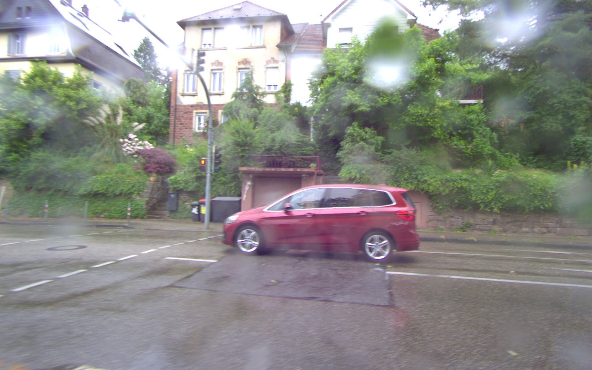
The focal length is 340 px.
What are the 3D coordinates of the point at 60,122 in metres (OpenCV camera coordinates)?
(-14.19, -3.60, 20.12)

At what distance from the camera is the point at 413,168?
1408cm

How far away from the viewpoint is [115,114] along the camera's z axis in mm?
21128

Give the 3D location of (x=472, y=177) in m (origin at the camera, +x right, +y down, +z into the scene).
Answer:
(7.43, -0.32, 14.14)

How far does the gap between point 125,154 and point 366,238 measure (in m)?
18.0

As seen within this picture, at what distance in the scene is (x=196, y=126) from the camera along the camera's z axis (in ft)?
82.3

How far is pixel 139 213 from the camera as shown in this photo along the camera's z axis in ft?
55.3

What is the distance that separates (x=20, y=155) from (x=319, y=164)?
54.1 feet

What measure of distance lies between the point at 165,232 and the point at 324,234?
11.9m

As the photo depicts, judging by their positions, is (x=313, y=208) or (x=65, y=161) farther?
(x=65, y=161)

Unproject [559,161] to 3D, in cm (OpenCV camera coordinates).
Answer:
(1359, -116, 1736)

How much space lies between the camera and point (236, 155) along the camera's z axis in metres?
16.3

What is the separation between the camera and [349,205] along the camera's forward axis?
7.05 metres

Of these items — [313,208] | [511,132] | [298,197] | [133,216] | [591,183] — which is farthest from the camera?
[511,132]

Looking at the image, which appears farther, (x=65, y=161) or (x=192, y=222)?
(x=65, y=161)

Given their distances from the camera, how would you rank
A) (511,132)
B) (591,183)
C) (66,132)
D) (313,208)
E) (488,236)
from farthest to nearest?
1. (66,132)
2. (511,132)
3. (591,183)
4. (488,236)
5. (313,208)

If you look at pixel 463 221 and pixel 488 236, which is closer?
pixel 488 236

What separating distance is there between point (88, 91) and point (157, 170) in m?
7.75

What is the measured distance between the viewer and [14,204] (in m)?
17.7

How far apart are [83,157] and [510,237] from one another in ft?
69.8

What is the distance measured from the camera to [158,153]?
18.5 m

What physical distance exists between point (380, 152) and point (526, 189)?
18.9ft

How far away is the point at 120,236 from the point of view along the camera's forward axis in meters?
16.9
